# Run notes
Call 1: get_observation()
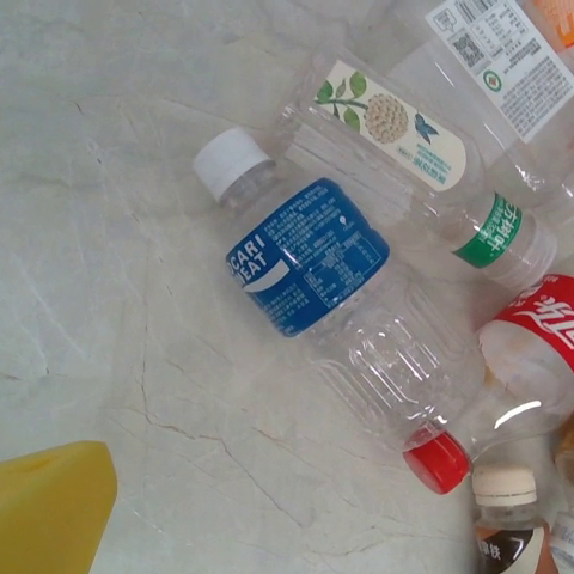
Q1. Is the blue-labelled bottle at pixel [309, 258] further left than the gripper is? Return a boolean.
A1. True

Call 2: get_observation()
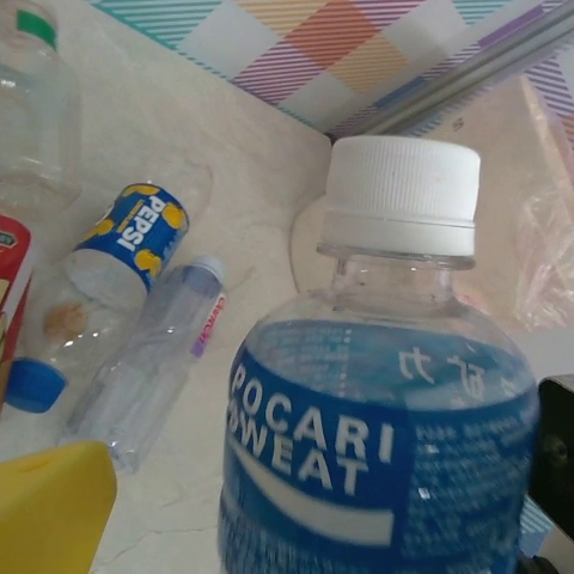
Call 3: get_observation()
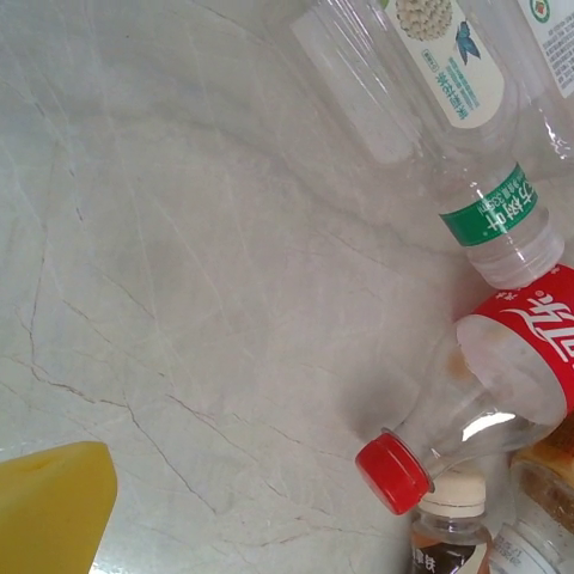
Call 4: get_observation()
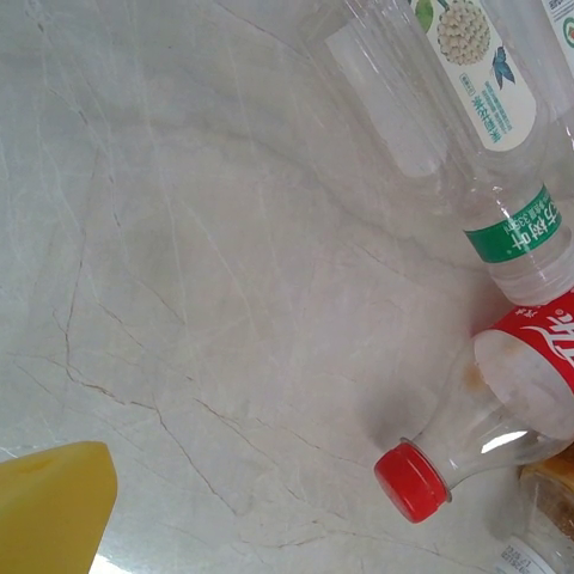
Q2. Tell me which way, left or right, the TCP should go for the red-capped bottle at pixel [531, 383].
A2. Right

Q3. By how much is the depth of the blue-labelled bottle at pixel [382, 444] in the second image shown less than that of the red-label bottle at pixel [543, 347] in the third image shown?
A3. 106 millimeters

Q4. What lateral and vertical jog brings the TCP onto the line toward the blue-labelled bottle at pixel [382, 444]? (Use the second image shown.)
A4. Right 6 millimeters, up 10 millimeters

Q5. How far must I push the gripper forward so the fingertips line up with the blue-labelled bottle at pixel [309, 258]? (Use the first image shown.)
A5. 107 millimeters

